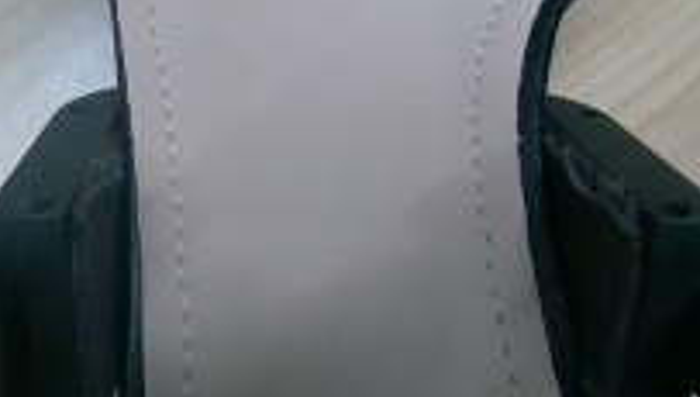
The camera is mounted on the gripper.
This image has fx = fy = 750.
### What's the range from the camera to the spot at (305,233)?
8.9 centimetres

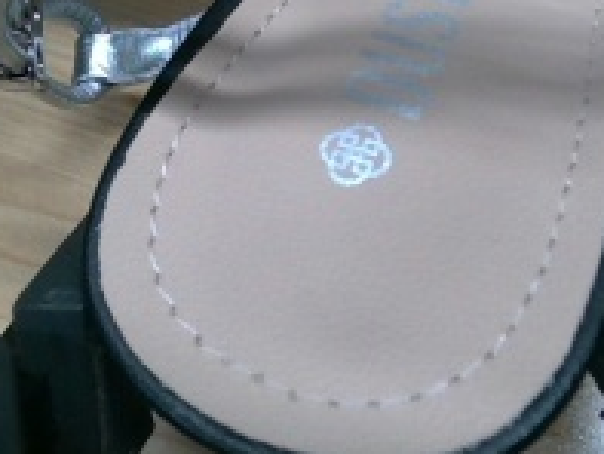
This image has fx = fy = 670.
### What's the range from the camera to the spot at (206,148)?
6.5 centimetres

